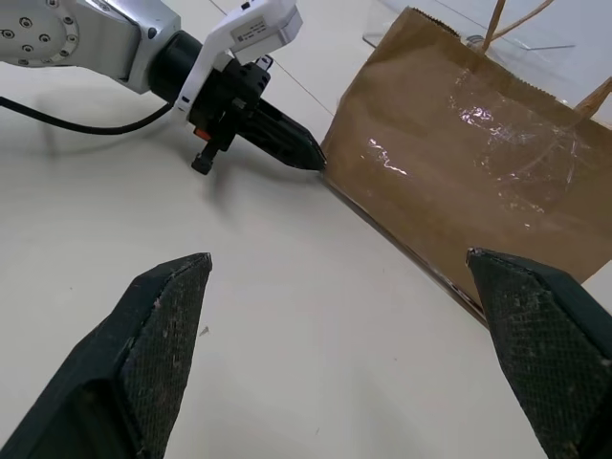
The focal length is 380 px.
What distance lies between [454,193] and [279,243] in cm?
12.8

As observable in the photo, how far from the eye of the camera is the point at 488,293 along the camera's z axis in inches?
3.60

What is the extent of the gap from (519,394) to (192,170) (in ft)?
0.833

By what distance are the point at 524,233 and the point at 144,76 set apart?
273mm

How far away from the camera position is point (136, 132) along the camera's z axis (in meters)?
0.291

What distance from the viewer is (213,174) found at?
28.7 cm

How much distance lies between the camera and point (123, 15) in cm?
22.7

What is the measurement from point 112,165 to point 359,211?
0.614ft

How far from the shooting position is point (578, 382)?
0.062 m

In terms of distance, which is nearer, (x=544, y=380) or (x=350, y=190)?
(x=544, y=380)

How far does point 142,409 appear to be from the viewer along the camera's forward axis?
0.205ft

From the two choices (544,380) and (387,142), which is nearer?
(544,380)

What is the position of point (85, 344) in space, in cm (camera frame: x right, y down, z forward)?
(-3.6, 1.9, 6.2)

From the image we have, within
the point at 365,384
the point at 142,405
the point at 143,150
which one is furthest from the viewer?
the point at 143,150

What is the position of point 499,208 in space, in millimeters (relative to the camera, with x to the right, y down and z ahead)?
(133, -13, 253)

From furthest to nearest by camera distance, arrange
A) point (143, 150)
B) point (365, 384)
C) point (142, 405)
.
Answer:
1. point (143, 150)
2. point (365, 384)
3. point (142, 405)

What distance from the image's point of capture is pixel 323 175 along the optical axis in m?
0.320

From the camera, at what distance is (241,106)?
25.3 cm

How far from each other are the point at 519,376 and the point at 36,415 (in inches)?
3.41

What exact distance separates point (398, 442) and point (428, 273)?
12.8 centimetres

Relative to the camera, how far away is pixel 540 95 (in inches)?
9.24

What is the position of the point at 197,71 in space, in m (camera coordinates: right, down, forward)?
(-0.065, -0.097, 0.232)

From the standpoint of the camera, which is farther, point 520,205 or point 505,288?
point 520,205
